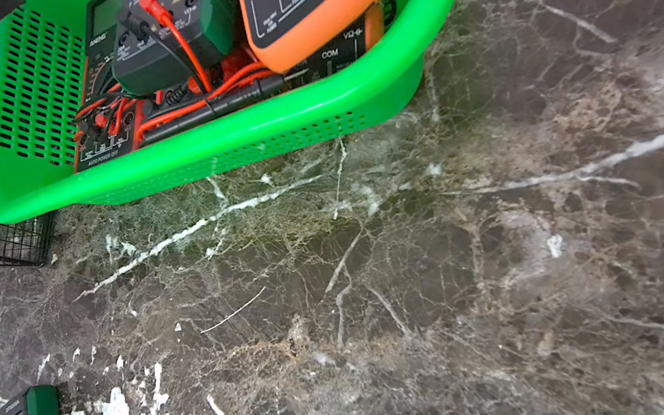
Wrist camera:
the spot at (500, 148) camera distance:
23 cm
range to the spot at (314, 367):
25 cm
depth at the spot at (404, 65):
16 cm
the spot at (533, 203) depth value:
22 cm
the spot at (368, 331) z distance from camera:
24 cm
